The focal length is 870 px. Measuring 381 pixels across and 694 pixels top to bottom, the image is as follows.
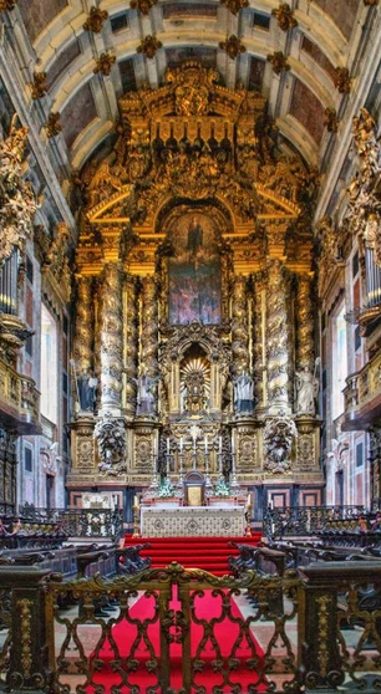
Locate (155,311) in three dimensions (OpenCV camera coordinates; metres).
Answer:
(-1.08, -1.08, 26.57)

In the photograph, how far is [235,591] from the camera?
5323 mm

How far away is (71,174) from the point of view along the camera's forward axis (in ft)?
85.7

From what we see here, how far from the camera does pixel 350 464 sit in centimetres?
2122

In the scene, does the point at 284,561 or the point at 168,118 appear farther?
the point at 168,118

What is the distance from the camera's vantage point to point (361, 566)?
5173mm

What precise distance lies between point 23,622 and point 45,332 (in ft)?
65.2

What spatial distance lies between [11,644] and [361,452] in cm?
1561

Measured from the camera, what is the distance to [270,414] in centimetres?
2512

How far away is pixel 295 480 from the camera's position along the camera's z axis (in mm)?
24760

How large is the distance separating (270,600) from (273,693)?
13.7ft

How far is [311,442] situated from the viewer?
25.4 m

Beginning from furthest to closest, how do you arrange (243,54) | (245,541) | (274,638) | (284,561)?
(243,54) → (245,541) → (284,561) → (274,638)

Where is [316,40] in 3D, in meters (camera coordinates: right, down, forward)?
(3.07, -7.44, 21.15)

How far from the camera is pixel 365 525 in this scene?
14.7 m

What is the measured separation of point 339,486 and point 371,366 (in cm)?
689

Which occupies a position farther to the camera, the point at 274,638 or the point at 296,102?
the point at 296,102

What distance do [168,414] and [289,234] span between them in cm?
658

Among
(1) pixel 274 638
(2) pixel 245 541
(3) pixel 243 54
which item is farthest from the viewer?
(3) pixel 243 54

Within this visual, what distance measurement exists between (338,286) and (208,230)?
5.85m

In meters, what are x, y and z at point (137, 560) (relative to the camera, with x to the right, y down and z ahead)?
(-0.89, 3.58, 14.67)

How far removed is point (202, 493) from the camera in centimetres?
2170

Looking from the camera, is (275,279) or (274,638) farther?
(275,279)
